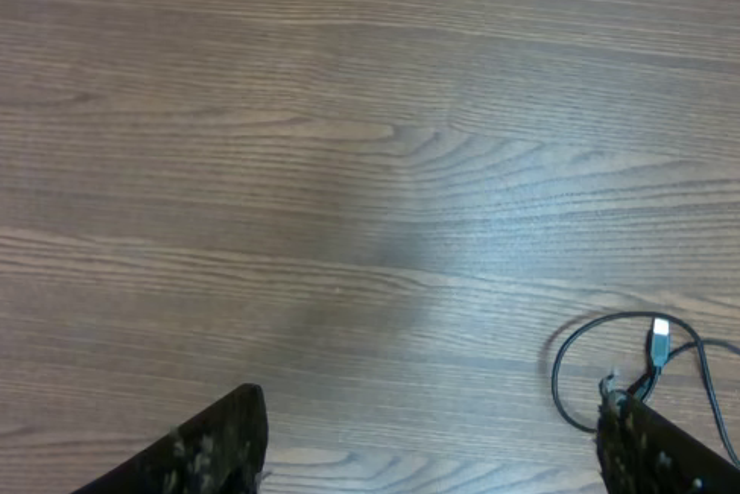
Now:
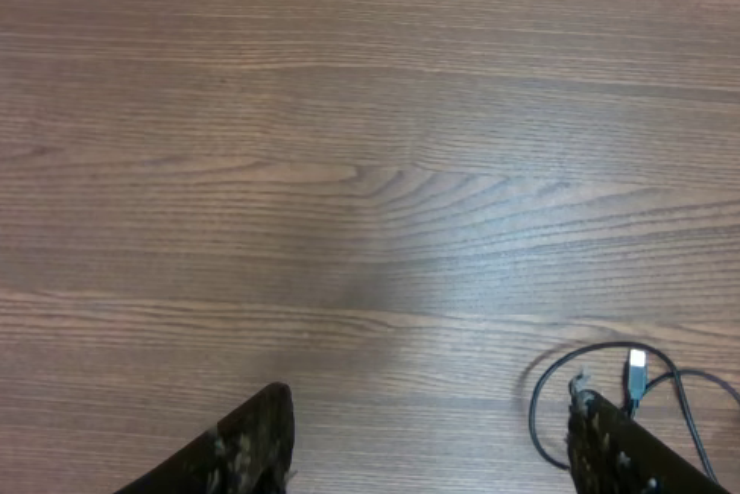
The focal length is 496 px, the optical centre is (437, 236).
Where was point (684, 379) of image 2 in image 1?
[707, 349]
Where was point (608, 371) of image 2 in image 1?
[632, 339]
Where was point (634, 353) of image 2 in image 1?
[658, 322]
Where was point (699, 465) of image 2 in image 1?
[717, 436]
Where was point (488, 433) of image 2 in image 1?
[513, 393]
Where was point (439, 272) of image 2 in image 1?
[472, 234]
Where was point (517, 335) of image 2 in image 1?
[545, 299]
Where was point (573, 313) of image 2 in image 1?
[601, 280]
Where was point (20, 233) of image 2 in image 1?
[62, 178]
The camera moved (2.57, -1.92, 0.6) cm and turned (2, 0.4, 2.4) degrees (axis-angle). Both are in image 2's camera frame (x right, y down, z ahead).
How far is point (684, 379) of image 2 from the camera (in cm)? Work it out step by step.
Match in image 1: (707, 349)
Lens distortion: small
With the camera's turn undone = (707, 349) rotated by (-2, -0.4, -2.4) degrees = (710, 355)
Shift in x = 710 - 684 = 26 px
Pixels from centre = 710 - 437 = 273 px
Depth = (focal length × move right - pixels from centre × move ahead) / shift = (496 × 2.57 - 273 × 0.6) / 26 = (1274.72 - 163.8) / 26 = 1110.92 / 26 = 42.7 cm
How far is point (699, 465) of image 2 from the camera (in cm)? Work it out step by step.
Match in image 1: (717, 436)
Lens distortion: small
With the camera's turn undone = (717, 436) rotated by (-2, -0.4, -2.4) degrees = (725, 444)
Shift in x = 725 - 699 = 26 px
Pixels from centre = 725 - 437 = 288 px
Depth = (focal length × move right - pixels from centre × move ahead) / shift = (496 × 2.57 - 288 × 0.6) / 26 = (1274.72 - 172.8) / 26 = 1101.92 / 26 = 42.4 cm
